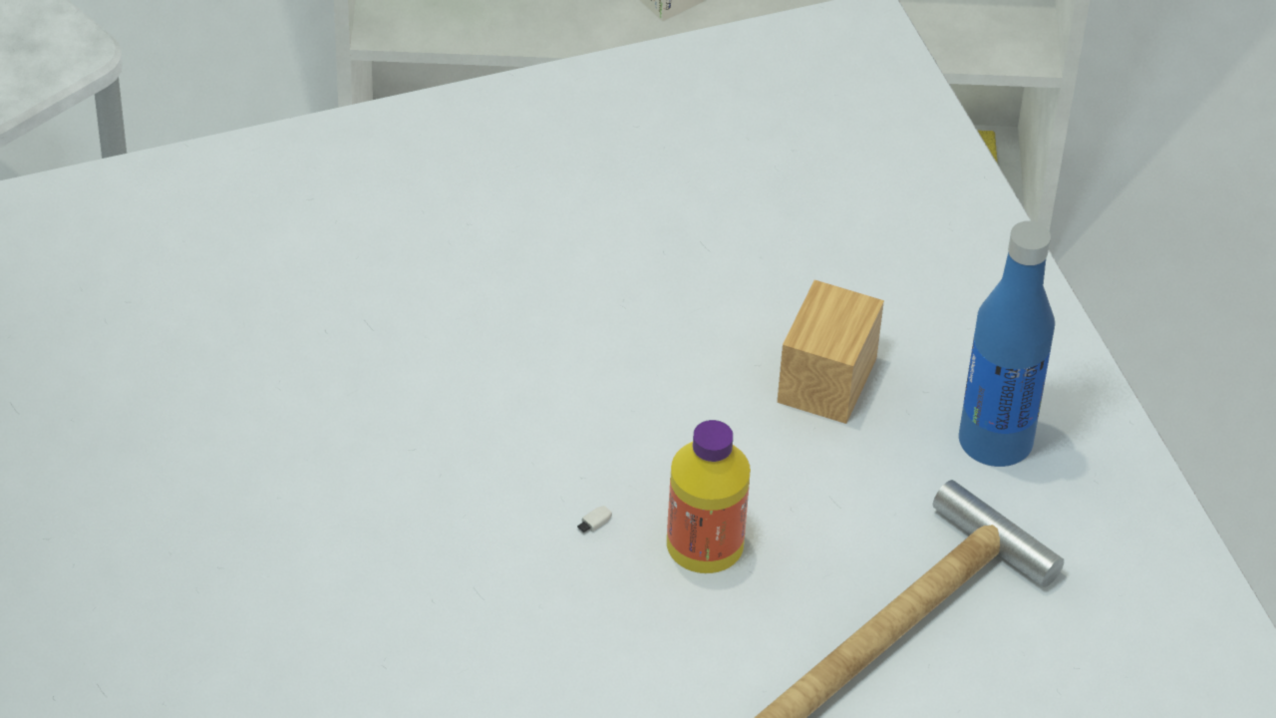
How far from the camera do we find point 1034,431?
2674mm

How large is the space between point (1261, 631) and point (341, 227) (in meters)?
0.828

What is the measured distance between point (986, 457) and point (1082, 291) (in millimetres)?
1428

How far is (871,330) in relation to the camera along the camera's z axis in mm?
2690

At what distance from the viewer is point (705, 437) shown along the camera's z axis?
2.523 metres

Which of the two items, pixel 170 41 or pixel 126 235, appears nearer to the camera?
pixel 126 235

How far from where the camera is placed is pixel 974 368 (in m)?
2.625

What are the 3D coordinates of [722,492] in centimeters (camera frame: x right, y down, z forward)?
(6.3, 9.9, 253.3)

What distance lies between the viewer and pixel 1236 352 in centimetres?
401.3

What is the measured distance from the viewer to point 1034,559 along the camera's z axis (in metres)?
2.588

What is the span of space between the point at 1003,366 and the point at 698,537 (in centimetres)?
26.9

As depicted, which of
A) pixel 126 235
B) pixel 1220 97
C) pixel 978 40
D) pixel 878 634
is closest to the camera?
pixel 878 634

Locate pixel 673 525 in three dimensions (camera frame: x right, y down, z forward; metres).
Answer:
(0.027, 0.126, 2.580)

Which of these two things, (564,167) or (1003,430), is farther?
(564,167)

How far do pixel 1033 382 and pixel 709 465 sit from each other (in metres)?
0.273

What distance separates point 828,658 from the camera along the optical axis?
8.262ft

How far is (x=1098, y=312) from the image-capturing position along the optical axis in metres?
4.050

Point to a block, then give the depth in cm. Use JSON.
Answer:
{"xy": [829, 351], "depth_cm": 266.5}
